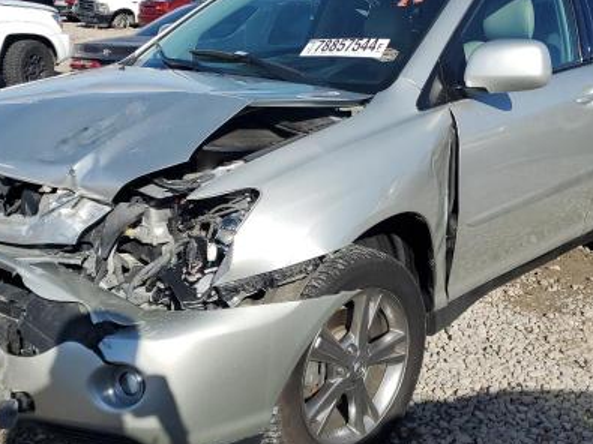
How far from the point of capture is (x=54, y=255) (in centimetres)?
255

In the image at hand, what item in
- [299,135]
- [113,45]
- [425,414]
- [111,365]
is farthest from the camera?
[113,45]

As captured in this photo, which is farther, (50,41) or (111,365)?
(50,41)

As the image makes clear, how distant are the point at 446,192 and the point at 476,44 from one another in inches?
28.2

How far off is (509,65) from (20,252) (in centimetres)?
183

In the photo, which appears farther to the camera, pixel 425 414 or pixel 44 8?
pixel 44 8

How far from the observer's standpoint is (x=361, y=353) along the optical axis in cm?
283

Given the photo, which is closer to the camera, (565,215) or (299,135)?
(299,135)

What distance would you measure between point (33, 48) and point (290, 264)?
9949 mm

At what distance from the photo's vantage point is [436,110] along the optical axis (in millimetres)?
3013

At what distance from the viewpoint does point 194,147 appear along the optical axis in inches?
100

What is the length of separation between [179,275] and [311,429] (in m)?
0.71

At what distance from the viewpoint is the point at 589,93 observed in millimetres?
3728

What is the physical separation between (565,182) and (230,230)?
1.92 meters

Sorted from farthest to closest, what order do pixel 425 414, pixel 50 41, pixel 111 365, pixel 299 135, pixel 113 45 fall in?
1. pixel 50 41
2. pixel 113 45
3. pixel 425 414
4. pixel 299 135
5. pixel 111 365

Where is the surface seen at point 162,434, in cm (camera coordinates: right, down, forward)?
(-38, 60, 229)

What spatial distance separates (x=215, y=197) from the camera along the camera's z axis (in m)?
2.47

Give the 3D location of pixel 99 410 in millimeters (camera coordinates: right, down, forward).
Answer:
(-551, 529, 2285)

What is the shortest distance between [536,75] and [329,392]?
4.53 ft

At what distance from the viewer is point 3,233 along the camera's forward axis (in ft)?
8.62

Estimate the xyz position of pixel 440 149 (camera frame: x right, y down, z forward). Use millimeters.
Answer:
(534, -270, 2966)

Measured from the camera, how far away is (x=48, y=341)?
2.35 meters

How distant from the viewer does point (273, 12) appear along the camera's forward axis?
3861 millimetres
